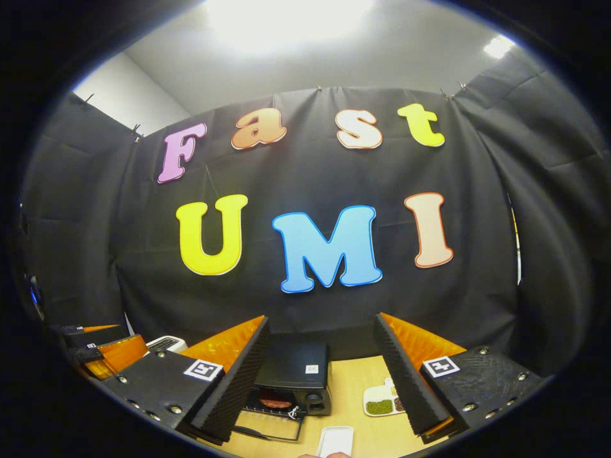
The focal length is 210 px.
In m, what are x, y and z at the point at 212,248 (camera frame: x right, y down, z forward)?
(-0.339, 0.078, 0.683)

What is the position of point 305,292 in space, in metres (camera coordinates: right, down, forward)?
(-0.001, 0.240, 0.645)

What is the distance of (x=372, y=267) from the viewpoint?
630mm

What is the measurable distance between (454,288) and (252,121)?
1.113 m

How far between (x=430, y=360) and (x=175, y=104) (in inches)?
106.46

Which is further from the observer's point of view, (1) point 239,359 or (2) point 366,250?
(2) point 366,250

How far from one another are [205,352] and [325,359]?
451mm

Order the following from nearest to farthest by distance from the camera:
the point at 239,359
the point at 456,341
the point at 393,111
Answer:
the point at 239,359
the point at 456,341
the point at 393,111

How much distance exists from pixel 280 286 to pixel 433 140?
0.884 metres

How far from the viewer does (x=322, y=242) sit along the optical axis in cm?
66.0

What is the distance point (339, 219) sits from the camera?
663 millimetres

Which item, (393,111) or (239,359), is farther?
(393,111)

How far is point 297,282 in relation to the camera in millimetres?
655

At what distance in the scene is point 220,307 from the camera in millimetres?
658

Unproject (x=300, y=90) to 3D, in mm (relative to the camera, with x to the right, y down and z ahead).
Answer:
(-36, -745, 758)

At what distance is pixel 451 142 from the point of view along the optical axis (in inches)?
25.34

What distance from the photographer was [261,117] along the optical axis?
0.746m

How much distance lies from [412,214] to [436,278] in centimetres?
27.5

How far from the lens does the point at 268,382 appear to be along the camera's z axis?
32.4cm

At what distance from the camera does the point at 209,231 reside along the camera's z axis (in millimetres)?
692

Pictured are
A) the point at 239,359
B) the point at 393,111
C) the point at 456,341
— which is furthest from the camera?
the point at 393,111

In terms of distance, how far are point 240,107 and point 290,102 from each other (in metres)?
0.238
